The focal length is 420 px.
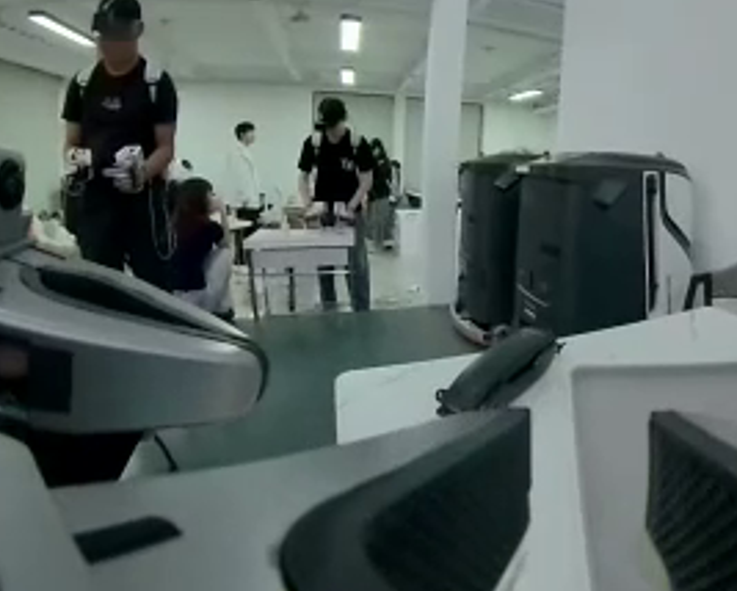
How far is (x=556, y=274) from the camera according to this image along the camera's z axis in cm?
141.3

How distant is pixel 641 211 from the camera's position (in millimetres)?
1238

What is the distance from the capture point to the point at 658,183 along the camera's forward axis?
1213 millimetres

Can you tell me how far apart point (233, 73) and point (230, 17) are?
4.246 ft

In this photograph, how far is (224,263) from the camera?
9.727 ft

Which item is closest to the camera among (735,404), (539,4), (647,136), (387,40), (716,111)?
(735,404)

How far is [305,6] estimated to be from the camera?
12.983 feet

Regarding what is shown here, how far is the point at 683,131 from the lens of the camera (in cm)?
142.0

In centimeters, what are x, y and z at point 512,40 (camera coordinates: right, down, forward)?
(139.2, -289.7, 402.8)

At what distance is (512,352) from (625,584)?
294 mm

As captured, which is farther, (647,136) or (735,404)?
(647,136)

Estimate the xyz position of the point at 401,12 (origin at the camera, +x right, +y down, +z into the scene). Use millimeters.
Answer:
(104, -2892, 3914)

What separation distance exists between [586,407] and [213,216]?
280.3cm

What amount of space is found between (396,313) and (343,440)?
258.2cm

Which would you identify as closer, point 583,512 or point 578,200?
point 583,512

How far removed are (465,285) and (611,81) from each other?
1.534m

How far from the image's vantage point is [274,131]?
5812 millimetres

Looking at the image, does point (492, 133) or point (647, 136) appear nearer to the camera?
point (647, 136)

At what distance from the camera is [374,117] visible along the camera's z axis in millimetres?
5434

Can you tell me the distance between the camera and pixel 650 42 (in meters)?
1.548

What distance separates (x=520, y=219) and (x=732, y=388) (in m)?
1.420

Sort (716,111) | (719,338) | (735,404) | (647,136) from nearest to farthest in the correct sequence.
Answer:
(735,404) < (719,338) < (716,111) < (647,136)

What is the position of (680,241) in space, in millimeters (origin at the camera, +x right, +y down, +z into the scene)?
(1171, -178, 1287)
